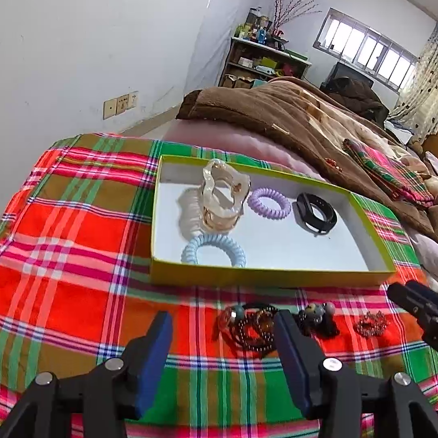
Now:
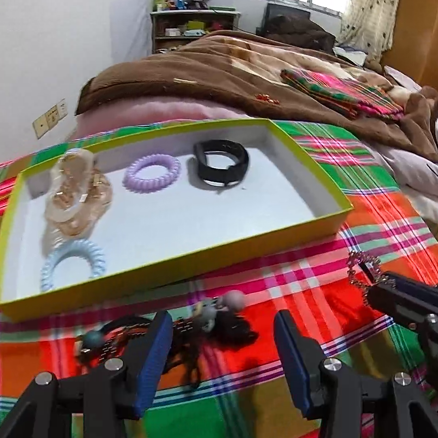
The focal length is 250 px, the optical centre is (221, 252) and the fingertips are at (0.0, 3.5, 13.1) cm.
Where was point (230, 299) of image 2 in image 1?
[328, 307]
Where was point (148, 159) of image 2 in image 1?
[266, 192]
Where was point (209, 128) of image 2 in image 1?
[310, 184]
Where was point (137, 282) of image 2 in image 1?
[265, 280]
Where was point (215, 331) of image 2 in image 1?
[320, 325]
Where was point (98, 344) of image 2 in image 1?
[242, 316]
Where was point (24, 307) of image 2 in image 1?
[177, 272]
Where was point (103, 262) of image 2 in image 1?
[244, 257]
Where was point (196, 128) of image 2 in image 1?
[301, 181]
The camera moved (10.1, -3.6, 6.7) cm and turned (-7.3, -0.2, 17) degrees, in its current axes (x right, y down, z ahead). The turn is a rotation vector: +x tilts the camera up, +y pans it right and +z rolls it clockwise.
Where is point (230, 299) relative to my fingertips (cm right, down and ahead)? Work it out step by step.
In image 1: (328, 307)
Lens distortion: too large to triangulate
Depth ≈ 14.7 cm
Right of the camera = (x − centre x) × depth / focal length = (230 − 221) × 14.7 / 250 = 0.5 cm
Down from the camera = (y − centre y) × depth / focal length = (299 − 252) × 14.7 / 250 = 2.8 cm
From the fingertips = (right, down, depth) − fingertips = (0.5, 2.8, 14.7) − (0.0, 3.5, 13.1) = (0.5, -0.7, 1.6) cm
Between the fingers? no
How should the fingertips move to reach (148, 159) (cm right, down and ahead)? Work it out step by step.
In image 1: (266, 192)
Lens distortion: too large to triangulate
Depth ≈ 23.3 cm
Right of the camera ≈ -7.4 cm
Down from the camera ≈ -9.4 cm
From the fingertips = (right, down, depth) − fingertips = (-7.4, -9.4, 23.3) − (0.0, 3.5, 13.1) = (-7.4, -12.9, 10.2) cm
Between the fingers? no
